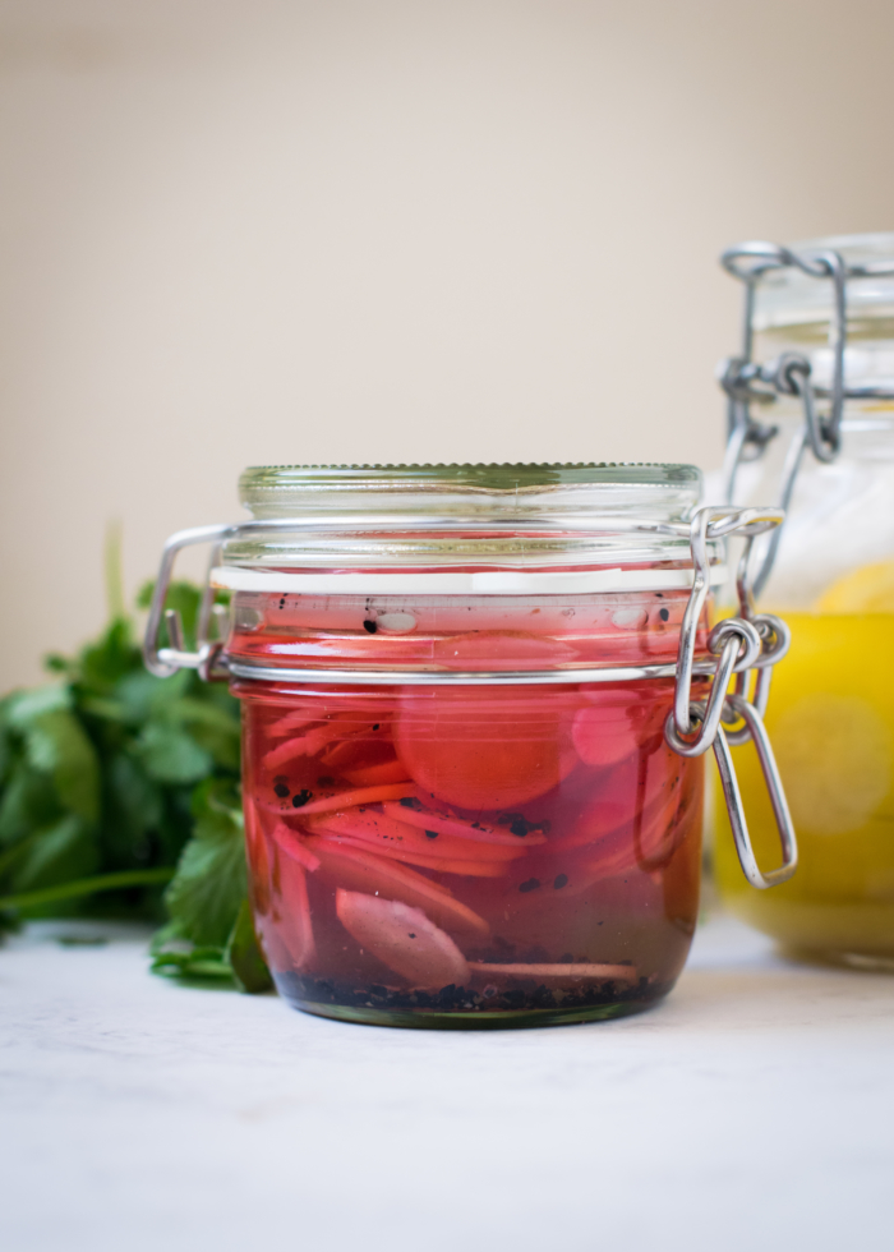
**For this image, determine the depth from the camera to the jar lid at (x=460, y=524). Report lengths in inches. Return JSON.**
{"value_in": 16.3}

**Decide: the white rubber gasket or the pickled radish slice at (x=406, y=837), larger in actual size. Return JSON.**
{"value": "white rubber gasket"}

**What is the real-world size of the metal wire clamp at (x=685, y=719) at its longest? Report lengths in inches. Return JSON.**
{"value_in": 5.0}

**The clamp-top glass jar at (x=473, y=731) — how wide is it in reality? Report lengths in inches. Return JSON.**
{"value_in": 4.3}

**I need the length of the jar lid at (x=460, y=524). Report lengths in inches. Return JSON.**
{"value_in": 3.6}

